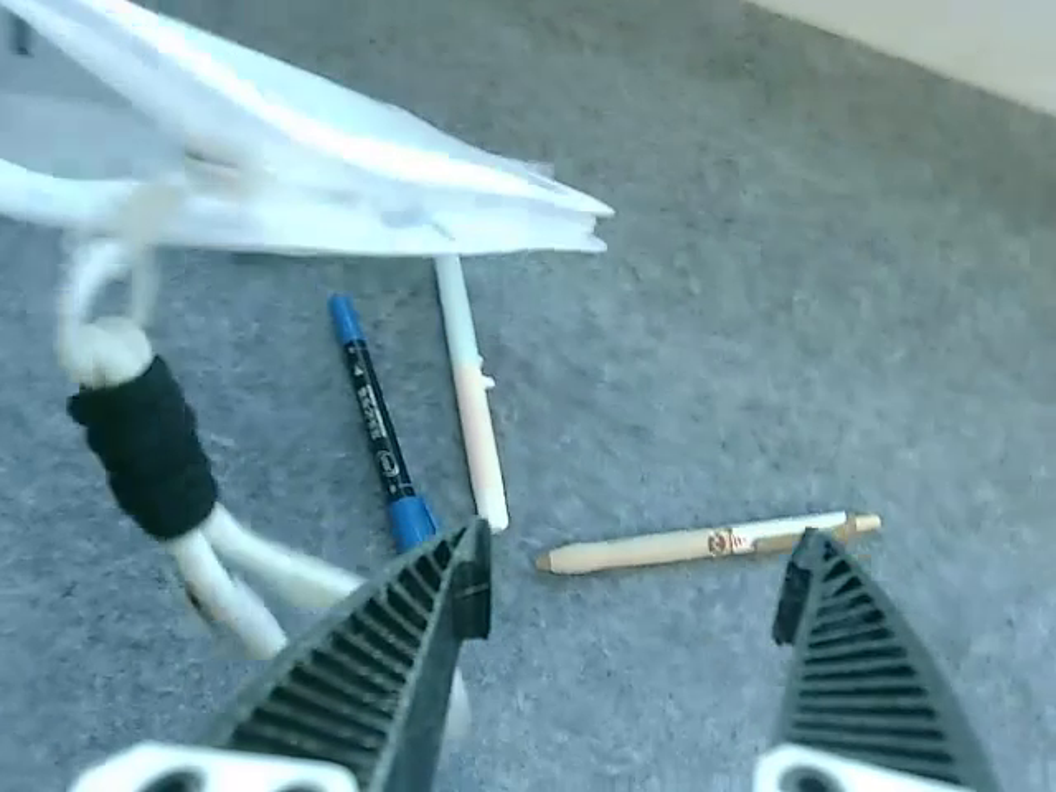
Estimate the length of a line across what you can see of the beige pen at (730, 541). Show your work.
Real span ≈ 14.5 cm
Opposite edges: (536, 565), (880, 523)
Span in the image = √((880 − 536)² + (565 − 523)²) = 347 px
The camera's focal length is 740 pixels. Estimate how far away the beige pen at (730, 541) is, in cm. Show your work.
Distance from the camera = focal length × real span / span in the image = 740 × 14.5 / 347 = 30.9 cm
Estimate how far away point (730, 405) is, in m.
0.33
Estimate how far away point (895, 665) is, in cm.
9.0
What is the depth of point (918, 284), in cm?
37.4
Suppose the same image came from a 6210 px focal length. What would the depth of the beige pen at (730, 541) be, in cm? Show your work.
Distance from the camera = focal length × real span / span in the image = 6210 × 14.5 / 347 = 259.5 cm
